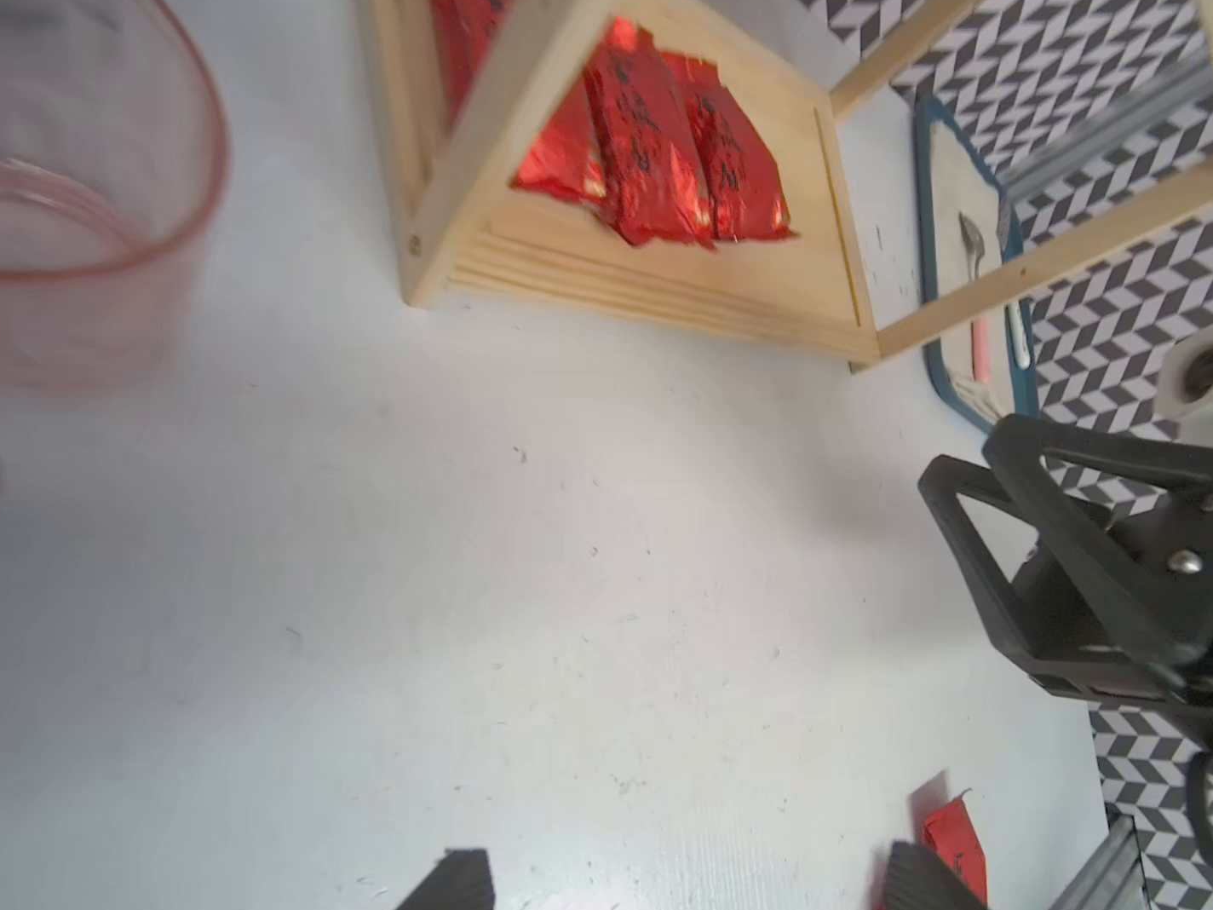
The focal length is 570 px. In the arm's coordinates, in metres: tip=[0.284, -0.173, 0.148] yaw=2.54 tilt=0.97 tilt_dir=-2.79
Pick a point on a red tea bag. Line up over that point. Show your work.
Red tea bag: at (655, 175)
Spot straight below the gripper: (409, 781)
Gap right in the image: about 0.060 m
Gap up in the image: about 0.233 m
Image right, in the arm's axes = (cos(yaw), sin(yaw)) = (cos(2.54), sin(2.54)) = (-0.824, 0.566)
Image up, in the arm's axes = (-sin(yaw), cos(yaw)) = (-0.566, -0.824)
Move = gap right * image right + gap up * image up = 0.060 * (-0.824, 0.566) + 0.233 * (-0.566, -0.824) = (-0.181, -0.158) m
Goal = tip + move = (0.284, -0.173) + (-0.181, -0.158) = (0.103, -0.331) m
Distance to move = sqrt((-0.181)^2 + (-0.158)^2) = 0.240 m
Lined up before the move (within 0.02 m)? 0.240 >= 0.02, so no
